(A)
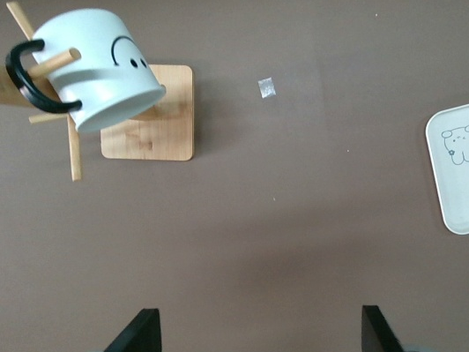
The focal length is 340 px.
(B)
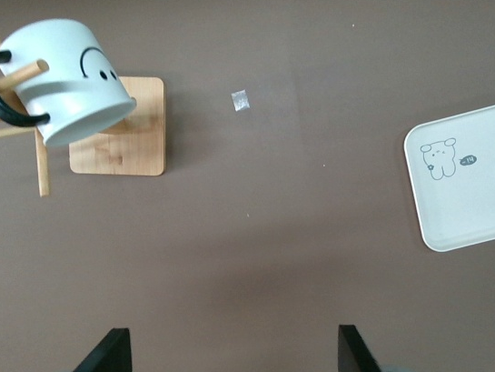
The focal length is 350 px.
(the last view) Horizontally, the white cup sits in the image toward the left.
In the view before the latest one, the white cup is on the left.
